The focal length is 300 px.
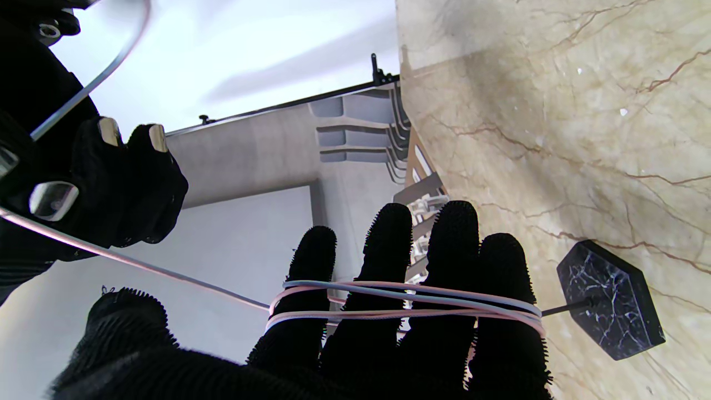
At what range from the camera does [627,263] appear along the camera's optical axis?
0.745 feet

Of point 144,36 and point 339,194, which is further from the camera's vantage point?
point 144,36

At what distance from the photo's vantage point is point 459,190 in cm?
56.4

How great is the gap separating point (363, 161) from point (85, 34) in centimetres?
143.8

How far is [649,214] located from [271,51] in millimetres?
1597

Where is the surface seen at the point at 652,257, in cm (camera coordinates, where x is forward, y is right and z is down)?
(20.6, 21.1, 3.2)

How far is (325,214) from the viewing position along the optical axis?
71.9cm

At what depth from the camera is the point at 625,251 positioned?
8.96 inches

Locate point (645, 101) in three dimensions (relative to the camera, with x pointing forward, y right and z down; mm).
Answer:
(186, 186, -68)

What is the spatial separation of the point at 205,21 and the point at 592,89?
157.3 centimetres

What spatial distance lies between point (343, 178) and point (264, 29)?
102.2 cm

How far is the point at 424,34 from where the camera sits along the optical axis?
54.6 cm

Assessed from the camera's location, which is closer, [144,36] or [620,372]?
[620,372]

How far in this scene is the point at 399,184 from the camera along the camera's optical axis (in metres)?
0.758

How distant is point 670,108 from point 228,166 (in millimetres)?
907

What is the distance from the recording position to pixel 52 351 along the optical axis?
590 millimetres

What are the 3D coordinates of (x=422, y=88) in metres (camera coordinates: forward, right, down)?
(0.639, 0.160, -0.258)

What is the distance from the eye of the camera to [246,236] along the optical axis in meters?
0.710

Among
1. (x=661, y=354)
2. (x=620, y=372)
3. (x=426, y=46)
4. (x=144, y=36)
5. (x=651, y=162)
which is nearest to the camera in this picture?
(x=651, y=162)

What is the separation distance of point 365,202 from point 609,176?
1.727 ft

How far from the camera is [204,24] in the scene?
135.1cm

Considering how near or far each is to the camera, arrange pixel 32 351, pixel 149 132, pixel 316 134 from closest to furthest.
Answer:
1. pixel 149 132
2. pixel 32 351
3. pixel 316 134

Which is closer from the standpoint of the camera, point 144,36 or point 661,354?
point 661,354
